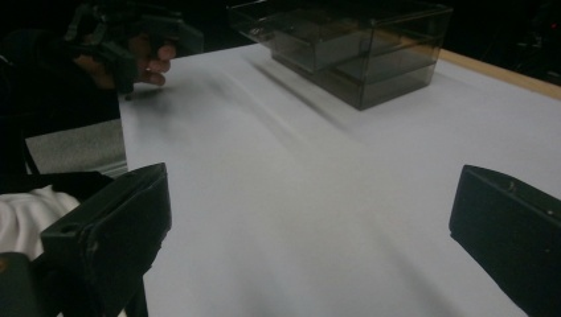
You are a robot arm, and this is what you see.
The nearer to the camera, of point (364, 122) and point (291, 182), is point (291, 182).
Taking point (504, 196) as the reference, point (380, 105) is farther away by 30.6 centimeters.
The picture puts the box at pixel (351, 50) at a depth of 30.9 centimeters.
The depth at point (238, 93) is 41.7 centimeters.
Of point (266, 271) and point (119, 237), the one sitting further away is point (266, 271).
